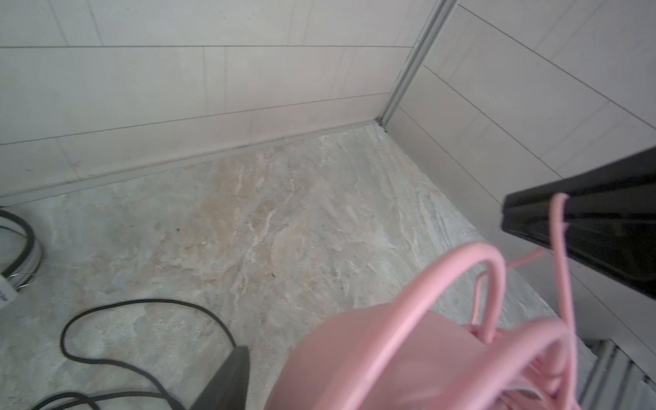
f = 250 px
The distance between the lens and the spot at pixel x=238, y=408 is 7 cm.
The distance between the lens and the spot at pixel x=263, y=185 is 53 cm.
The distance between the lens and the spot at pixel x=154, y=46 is 36 cm.
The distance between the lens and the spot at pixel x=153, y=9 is 34 cm.
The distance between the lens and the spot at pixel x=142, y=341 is 31 cm.
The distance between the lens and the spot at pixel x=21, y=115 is 32 cm.
